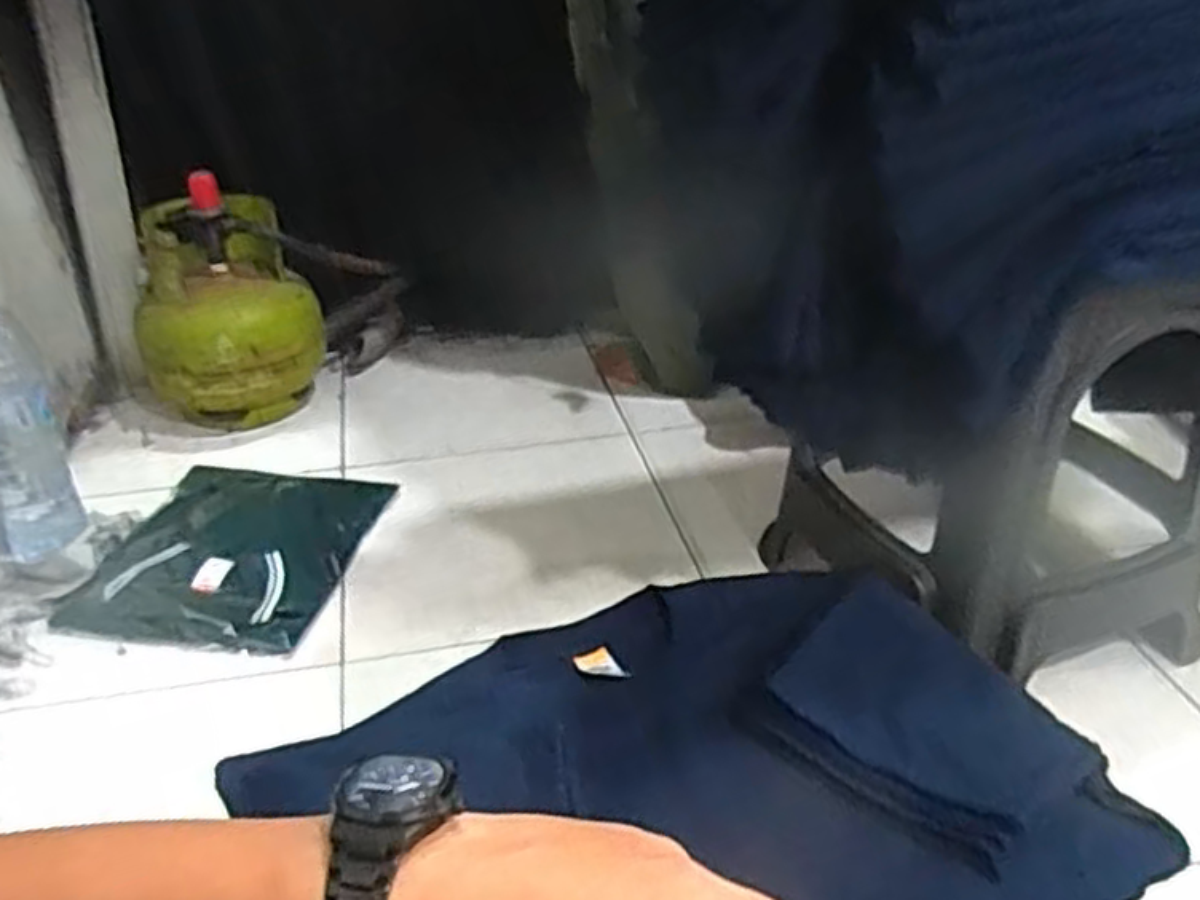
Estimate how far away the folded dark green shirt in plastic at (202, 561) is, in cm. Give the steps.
Endpoints: (50, 625), (396, 486)
True size ≈ 42.9 cm
Size in pixels = √((396 - 50)² + (625 - 486)²) = 373 px
Focal length ≈ 1030 px
Depth = focal length × true size / size in pixels = 1030 × 42.9 / 373 = 118.5 cm
